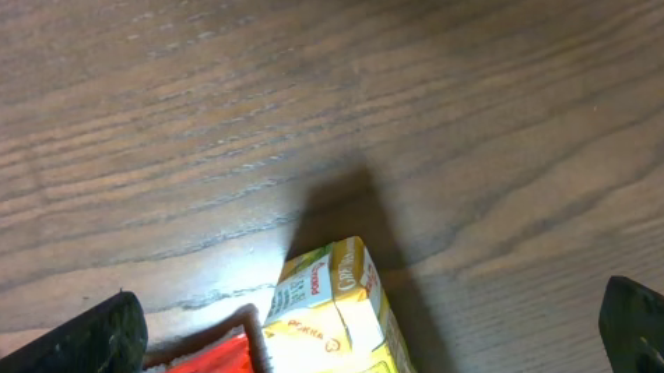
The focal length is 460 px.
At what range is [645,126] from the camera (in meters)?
0.19

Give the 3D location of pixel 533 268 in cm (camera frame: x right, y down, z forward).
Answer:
(9.3, 3.8, 20.6)

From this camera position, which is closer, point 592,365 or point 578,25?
point 578,25

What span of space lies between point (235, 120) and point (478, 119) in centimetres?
10.5

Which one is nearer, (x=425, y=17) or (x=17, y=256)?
(x=425, y=17)

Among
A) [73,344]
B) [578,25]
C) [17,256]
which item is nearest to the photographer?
[73,344]

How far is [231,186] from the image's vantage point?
0.20m

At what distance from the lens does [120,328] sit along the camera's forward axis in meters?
0.09

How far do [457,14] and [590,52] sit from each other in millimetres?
61

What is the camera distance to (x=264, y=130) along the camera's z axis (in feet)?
0.64

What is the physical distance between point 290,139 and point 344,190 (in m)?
0.03

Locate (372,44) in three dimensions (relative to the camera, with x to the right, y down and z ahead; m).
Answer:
(0.017, -0.060, 0.187)

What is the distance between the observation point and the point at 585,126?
19.1cm

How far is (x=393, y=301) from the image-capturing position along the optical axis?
0.21 m

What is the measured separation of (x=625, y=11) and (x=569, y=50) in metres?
0.03

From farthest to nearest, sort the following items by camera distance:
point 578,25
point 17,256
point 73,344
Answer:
point 17,256
point 578,25
point 73,344

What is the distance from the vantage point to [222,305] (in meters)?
0.21

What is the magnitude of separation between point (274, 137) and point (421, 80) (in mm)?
67

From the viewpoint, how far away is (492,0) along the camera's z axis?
18.2 centimetres

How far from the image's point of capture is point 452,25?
0.18 metres

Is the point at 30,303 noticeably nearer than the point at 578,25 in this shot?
No

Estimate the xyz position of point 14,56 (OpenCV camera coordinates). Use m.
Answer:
(-0.131, -0.054, 0.193)

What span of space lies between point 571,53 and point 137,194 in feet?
0.65
